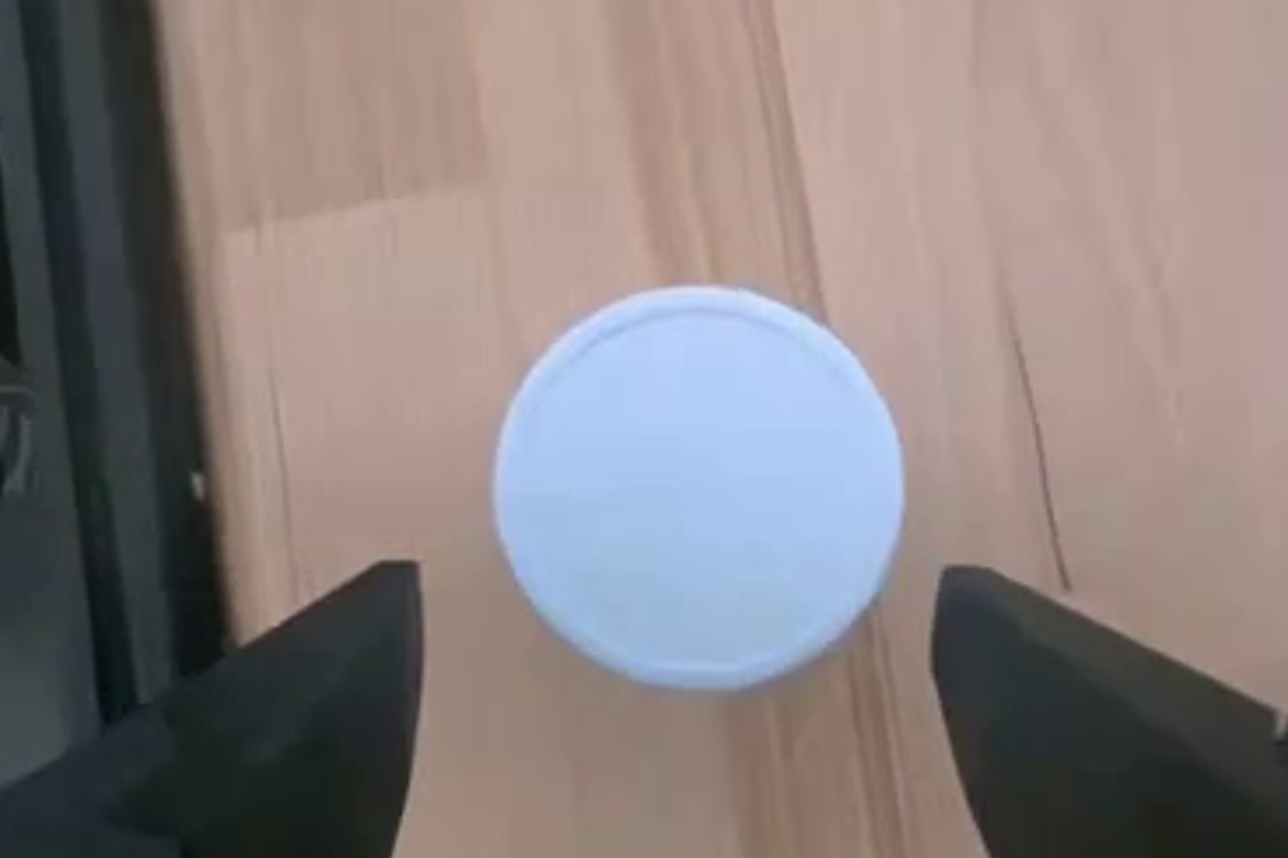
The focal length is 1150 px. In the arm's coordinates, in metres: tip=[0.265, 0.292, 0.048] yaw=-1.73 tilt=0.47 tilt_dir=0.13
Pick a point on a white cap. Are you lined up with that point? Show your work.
White cap: pixel (698, 467)
Spot straight below the gripper: (679, 640)
Gap right in the picture ~ 0.001 m
Gap up in the picture ~ 0.016 m
Picture right, in the arm's axes = (cos(yaw), sin(yaw)) = (cos(-1.73), sin(-1.73)) = (-0.159, -0.987)
Picture up, in the arm's axes = (-sin(yaw), cos(yaw)) = (0.987, -0.159)
Move = gap right * picture right + gap up * picture up = 0.001 * (-0.159, -0.987) + 0.016 * (0.987, -0.159) = (0.016, -0.004) m
Target = tip + move = (0.265, 0.292) + (0.016, -0.004) = (0.281, 0.288) m
Distance to move = sqrt(0.016**2 + (-0.004)**2) = 0.016 m
Lined up (within 0.02 m)? 0.016 < 0.02, so yes
